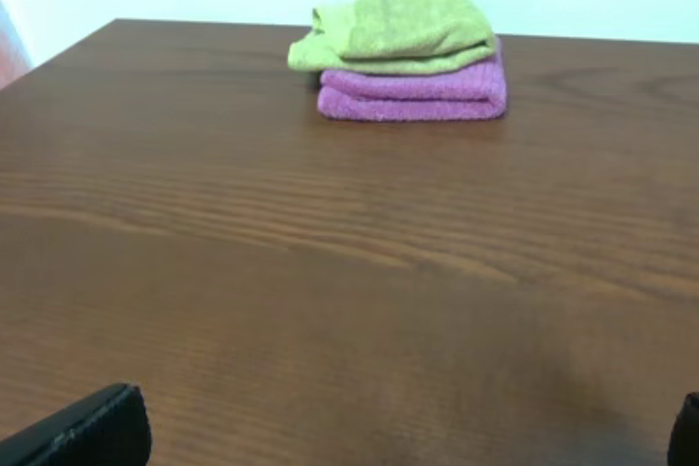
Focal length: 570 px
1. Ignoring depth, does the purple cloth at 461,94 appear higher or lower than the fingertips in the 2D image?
In the 2D image, the purple cloth at 461,94 appears higher than the fingertips.
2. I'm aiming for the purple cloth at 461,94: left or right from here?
Looks like right.
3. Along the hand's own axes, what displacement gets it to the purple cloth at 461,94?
Shift 4.4 centimeters to the right, 3.8 centimeters down and 36.6 centimeters forward.
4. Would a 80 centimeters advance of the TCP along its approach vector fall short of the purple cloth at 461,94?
No
